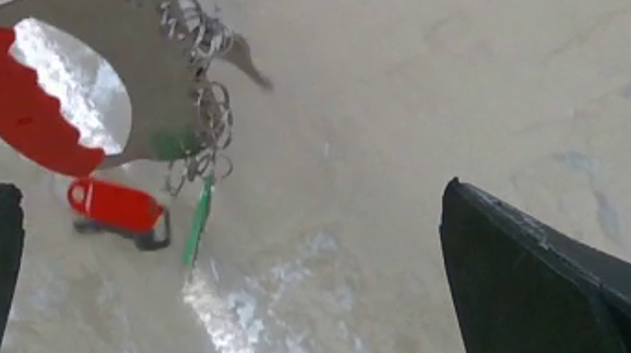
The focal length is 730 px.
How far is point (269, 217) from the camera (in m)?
0.423
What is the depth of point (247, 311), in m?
0.401
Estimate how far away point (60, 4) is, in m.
0.236
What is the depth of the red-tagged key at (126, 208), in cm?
41.4
